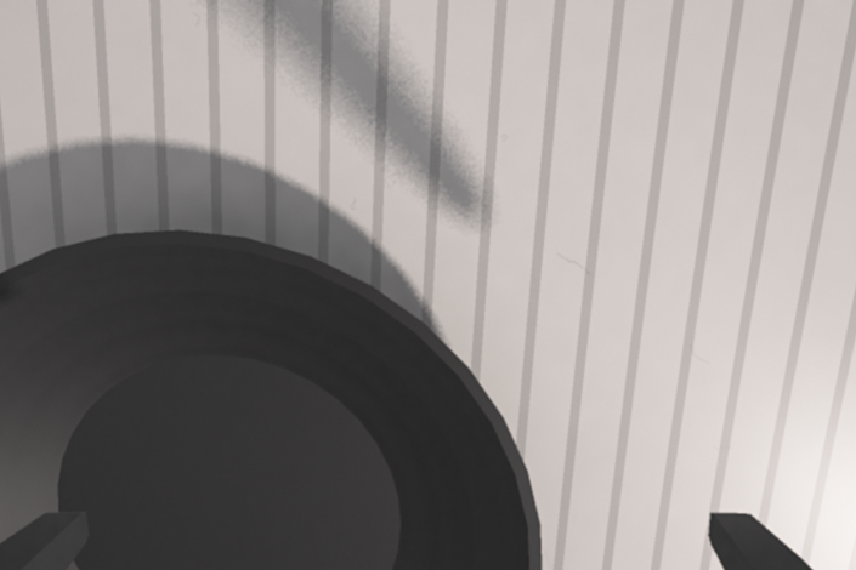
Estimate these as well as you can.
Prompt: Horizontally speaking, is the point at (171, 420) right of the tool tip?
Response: no

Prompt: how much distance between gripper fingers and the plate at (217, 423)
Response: Straight-line range from the fingertips to the plate at (217, 423): 80 mm.

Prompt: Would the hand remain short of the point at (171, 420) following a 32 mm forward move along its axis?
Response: yes

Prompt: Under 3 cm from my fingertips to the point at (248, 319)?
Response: no

